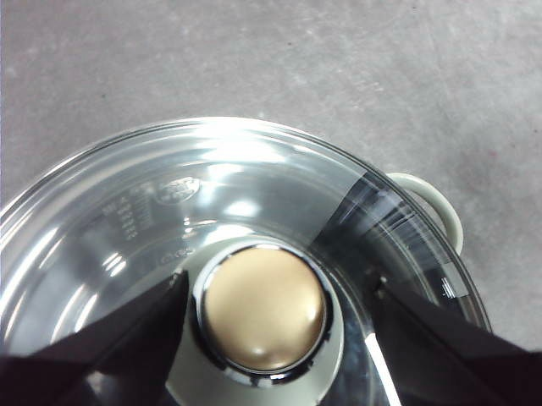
Prompt: After going 5 centimeters forward, am I still short of the lid at (169, 204)? Format: JSON
Response: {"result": true}

Prompt: How far left or right of the fingertips is the knob at (263, 309) in centimeters? Format: JSON Use signs: + is left.
Response: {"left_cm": 0.4}

Prompt: Should the hand be moved left or right to match up with the lid at (169, 204)? Format: JSON
Response: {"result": "left"}

